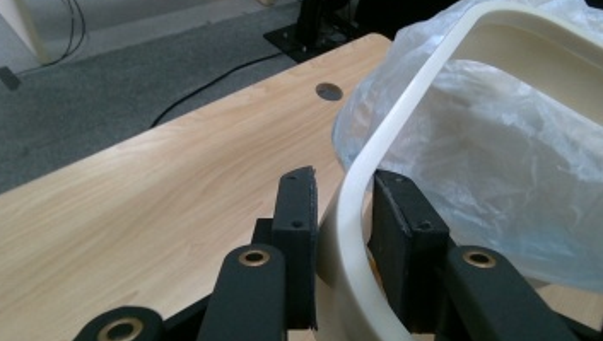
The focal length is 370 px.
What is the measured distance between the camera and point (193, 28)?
1.842m

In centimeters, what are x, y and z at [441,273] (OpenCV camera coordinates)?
(2.9, 2.1, 7.4)

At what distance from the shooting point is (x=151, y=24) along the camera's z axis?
5.879ft

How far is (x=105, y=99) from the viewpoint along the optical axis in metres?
1.436

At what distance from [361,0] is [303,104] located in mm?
1347

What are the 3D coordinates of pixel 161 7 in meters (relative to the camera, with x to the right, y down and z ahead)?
(-0.707, -0.825, 1.904)

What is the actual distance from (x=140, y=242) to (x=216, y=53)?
1.479m

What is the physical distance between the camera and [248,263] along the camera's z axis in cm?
7.0

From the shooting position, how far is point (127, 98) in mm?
1462

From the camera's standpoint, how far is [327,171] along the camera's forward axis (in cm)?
53.5

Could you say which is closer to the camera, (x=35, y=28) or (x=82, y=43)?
(x=35, y=28)

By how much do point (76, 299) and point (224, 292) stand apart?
387mm

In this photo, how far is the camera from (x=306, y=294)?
0.077 meters

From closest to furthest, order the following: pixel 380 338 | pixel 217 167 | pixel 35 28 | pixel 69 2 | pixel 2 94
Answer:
pixel 380 338
pixel 217 167
pixel 2 94
pixel 35 28
pixel 69 2

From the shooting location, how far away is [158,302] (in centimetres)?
38.0

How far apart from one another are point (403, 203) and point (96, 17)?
2056mm

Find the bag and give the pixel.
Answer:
[513, 171]

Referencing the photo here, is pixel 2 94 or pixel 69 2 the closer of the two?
pixel 2 94
